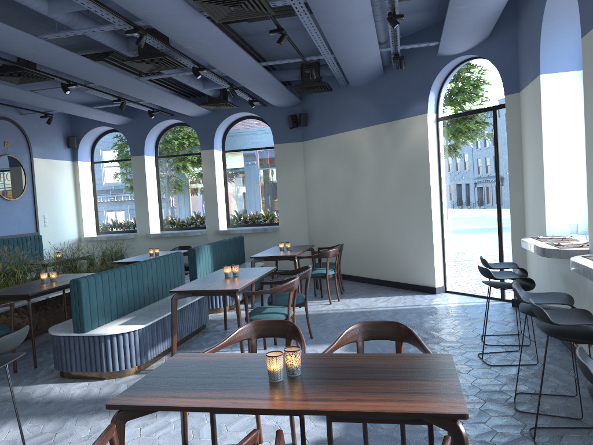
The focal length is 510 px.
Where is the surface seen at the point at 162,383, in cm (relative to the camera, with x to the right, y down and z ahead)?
(-61, 73, 234)

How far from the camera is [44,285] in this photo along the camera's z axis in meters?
5.79

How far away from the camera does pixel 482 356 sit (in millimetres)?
4622

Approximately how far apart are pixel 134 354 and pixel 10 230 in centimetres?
614

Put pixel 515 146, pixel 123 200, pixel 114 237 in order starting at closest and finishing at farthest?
pixel 515 146 → pixel 114 237 → pixel 123 200

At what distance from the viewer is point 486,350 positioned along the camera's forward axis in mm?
4883

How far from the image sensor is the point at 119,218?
1182 cm

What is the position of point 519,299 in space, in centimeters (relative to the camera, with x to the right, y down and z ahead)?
(152, 52, 350)

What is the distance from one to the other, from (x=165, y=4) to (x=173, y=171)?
6.99 metres

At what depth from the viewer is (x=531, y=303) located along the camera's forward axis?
3.06 meters

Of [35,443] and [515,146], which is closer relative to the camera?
[35,443]

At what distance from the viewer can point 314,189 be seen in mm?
10097

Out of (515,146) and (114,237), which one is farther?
(114,237)

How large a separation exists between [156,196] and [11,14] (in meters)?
5.80

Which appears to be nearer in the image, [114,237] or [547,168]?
[547,168]

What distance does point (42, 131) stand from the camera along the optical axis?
10.5 m

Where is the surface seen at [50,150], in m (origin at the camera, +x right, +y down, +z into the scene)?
(-5.12, -1.50, 10.70)

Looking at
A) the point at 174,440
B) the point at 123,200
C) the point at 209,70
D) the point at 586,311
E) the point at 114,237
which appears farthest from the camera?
the point at 123,200

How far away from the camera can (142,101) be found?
935 cm

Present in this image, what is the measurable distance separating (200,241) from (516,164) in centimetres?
667

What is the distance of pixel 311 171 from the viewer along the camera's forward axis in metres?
10.1

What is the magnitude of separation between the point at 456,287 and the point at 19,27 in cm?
685

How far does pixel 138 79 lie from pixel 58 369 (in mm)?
4552
